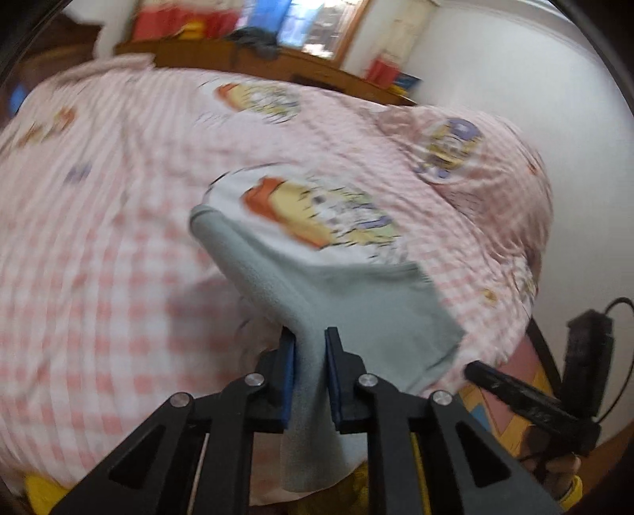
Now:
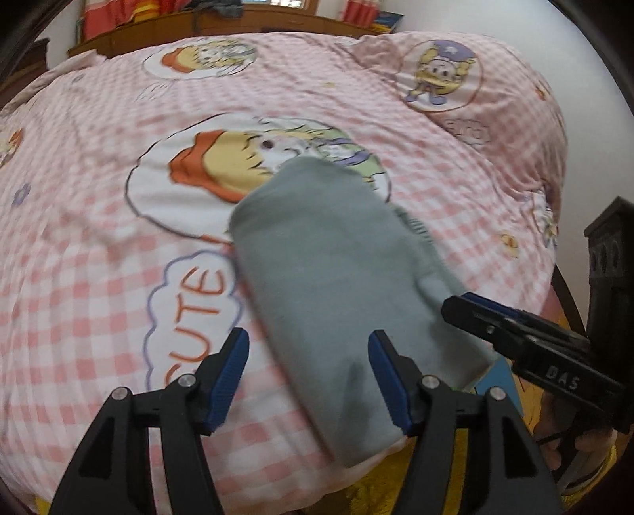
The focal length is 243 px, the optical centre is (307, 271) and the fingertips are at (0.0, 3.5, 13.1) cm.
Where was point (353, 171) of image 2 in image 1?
[379, 233]
